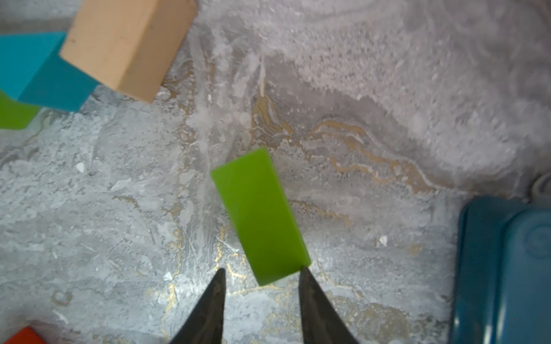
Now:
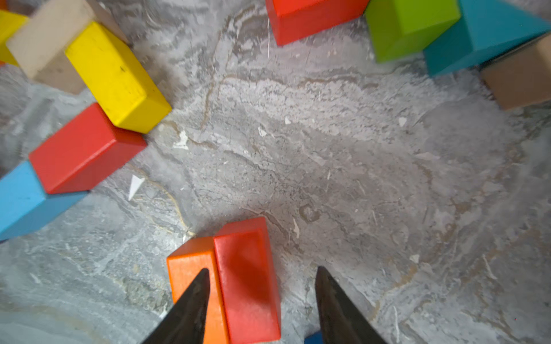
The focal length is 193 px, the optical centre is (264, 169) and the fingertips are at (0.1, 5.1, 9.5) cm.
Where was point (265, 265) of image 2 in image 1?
out of view
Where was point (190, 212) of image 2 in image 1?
out of view
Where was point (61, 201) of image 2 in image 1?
out of view
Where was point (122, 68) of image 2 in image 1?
out of view
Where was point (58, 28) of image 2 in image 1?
out of view
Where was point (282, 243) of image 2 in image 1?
[59, 336]
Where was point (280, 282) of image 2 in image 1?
out of view
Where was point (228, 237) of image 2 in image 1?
out of view
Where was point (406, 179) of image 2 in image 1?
[117, 216]
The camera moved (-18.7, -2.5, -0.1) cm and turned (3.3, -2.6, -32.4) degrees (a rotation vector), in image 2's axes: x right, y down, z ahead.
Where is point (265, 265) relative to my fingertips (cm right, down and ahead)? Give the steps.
Match in image 1: out of view, so can't triangulate
Depth by eye ≈ 10.7 cm
Right of the camera ≈ 0.0 cm
Down from the camera ≈ 5.0 cm
Offset = (right, down, depth) − fingertips = (0.0, 5.0, 10.7) − (0.1, 5.1, 9.5) = (-0.1, -0.1, 1.2) cm
Is that point where the fingertips would close? maybe
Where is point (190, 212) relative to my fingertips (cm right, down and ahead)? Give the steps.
Match in image 1: out of view, so can't triangulate
Depth by eye ≈ 14.3 cm
Right of the camera ≈ -5.5 cm
Down from the camera ≈ 3.0 cm
Offset = (right, down, depth) − fingertips = (-5.5, 3.0, 14.3) − (0.1, 5.1, 9.5) = (-5.6, -2.1, 4.8) cm
Is that point where the fingertips would close? no
